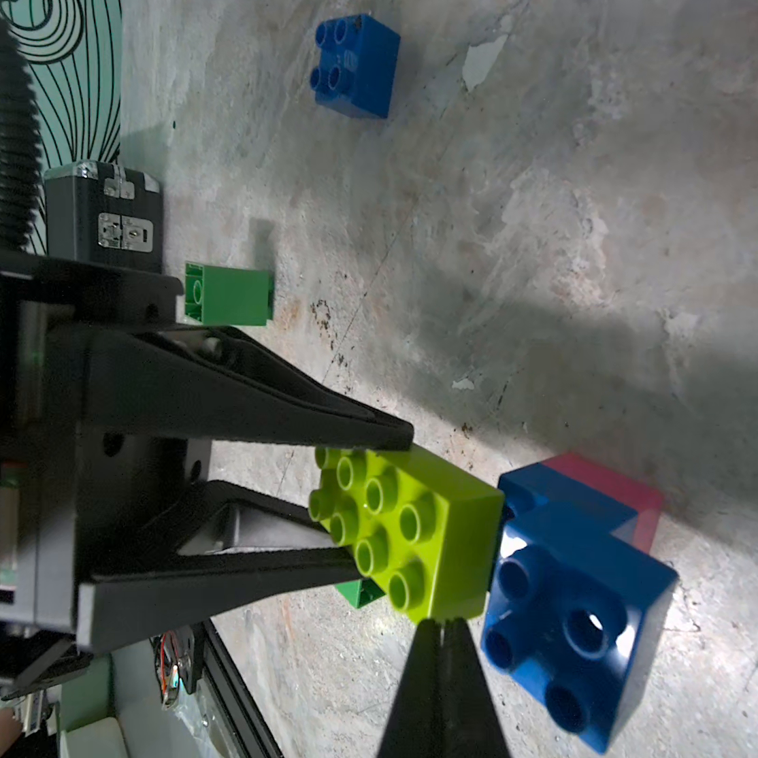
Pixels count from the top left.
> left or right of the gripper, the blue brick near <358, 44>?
left
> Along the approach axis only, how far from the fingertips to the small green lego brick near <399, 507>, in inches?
approximately 1.1 inches
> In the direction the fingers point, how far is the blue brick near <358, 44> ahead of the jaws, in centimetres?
approximately 16.8 centimetres
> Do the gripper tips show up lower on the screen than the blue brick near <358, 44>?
yes
